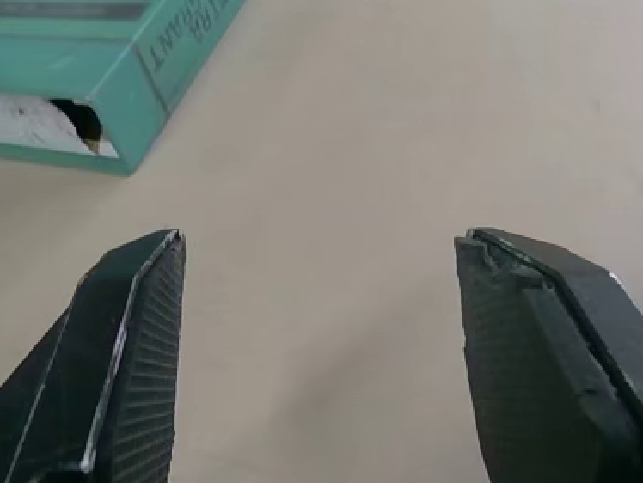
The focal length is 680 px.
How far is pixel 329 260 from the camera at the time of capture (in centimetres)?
16.0

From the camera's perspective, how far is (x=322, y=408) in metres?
0.123

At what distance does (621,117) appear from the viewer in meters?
0.177

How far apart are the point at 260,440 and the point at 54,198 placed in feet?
0.379

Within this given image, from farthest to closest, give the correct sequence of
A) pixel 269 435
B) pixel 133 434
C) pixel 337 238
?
pixel 337 238 > pixel 269 435 > pixel 133 434

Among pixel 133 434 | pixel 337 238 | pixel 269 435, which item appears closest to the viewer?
pixel 133 434

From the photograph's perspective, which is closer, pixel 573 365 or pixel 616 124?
pixel 573 365

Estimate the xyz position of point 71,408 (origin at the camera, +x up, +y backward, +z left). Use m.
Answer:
(-0.015, -0.062, 0.023)

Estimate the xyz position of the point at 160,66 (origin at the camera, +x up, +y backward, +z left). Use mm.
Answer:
(57, -212, 52)

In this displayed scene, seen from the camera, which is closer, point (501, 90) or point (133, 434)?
point (133, 434)

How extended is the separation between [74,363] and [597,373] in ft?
0.163

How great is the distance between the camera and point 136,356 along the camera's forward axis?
2.73 inches

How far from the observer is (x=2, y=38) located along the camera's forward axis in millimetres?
216

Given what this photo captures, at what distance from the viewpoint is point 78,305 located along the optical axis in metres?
0.073

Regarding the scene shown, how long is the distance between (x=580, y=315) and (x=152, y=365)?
0.045 m

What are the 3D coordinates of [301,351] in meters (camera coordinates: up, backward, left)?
(-0.022, -0.137, 0.004)

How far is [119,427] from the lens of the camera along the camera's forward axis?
0.063 metres

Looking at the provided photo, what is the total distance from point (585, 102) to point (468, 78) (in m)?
0.032

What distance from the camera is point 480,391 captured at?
9.2cm

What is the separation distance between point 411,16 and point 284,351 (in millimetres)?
131

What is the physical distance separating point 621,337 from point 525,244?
0.067 feet

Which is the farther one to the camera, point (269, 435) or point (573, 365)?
point (269, 435)

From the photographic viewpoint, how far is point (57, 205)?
0.197 metres
